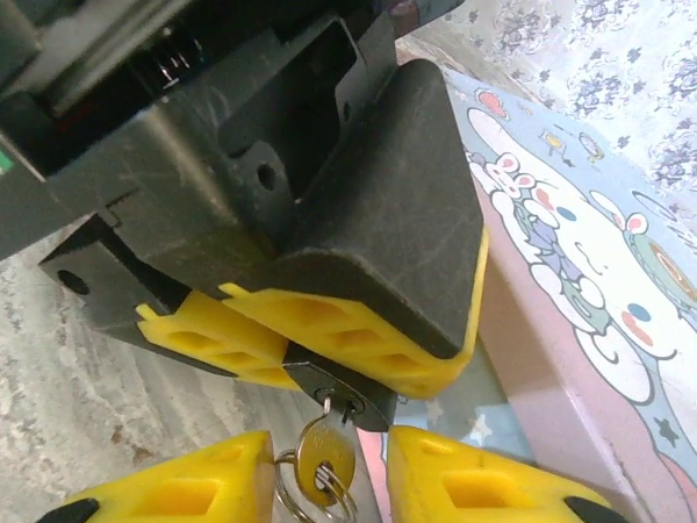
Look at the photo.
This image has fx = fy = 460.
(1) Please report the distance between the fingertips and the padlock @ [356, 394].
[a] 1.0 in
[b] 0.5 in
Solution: [b] 0.5 in
